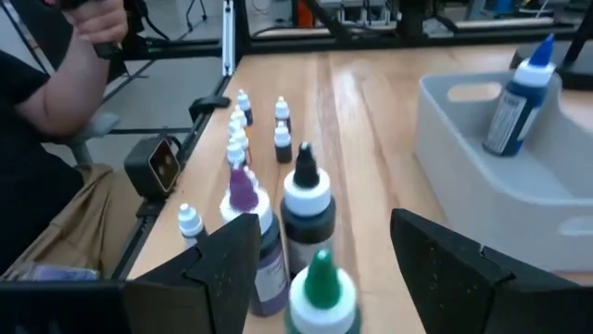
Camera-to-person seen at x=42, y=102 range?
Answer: ~59.9 cm
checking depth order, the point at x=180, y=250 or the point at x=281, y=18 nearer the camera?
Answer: the point at x=180, y=250
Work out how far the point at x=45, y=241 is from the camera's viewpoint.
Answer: ~50.5 cm
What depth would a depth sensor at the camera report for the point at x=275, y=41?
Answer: ~66.4 cm
